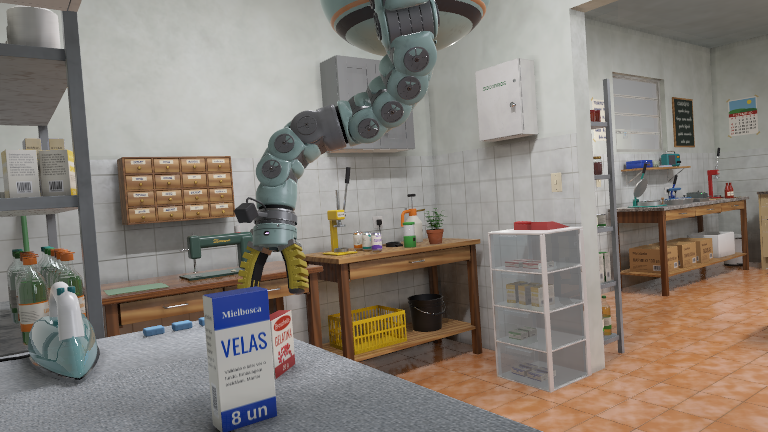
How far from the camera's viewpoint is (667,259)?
5.163 m

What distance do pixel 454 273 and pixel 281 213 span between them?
331.3 centimetres

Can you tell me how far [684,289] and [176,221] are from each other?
4901 millimetres

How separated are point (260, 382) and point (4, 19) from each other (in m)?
2.796

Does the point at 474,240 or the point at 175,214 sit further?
the point at 474,240

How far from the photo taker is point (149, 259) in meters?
2.937

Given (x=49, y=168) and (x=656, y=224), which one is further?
(x=656, y=224)

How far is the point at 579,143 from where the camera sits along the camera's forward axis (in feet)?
10.335

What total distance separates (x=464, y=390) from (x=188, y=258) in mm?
1748

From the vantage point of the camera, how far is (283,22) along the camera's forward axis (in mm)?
3438

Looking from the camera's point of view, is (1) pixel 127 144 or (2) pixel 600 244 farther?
(2) pixel 600 244

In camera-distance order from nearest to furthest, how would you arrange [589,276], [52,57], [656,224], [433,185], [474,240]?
[52,57], [589,276], [474,240], [433,185], [656,224]

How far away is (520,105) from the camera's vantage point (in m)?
3.260

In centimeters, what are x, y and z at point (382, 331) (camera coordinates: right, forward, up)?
(-0.9, 333.3, -71.9)

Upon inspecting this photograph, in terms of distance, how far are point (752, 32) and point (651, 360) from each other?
16.780 ft

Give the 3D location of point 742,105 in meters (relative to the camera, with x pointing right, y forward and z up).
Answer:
(4.533, 6.772, 1.397)

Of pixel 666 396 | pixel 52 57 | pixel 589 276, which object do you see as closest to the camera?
pixel 52 57

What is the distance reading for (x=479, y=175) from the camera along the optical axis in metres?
3.772

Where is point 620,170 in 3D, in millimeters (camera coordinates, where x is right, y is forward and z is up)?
(2525, 5718, 486)

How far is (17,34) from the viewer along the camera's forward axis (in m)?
1.234

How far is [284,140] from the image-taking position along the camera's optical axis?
0.864 meters

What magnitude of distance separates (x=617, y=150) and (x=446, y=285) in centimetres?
291.7

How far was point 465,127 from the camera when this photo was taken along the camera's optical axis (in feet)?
12.650
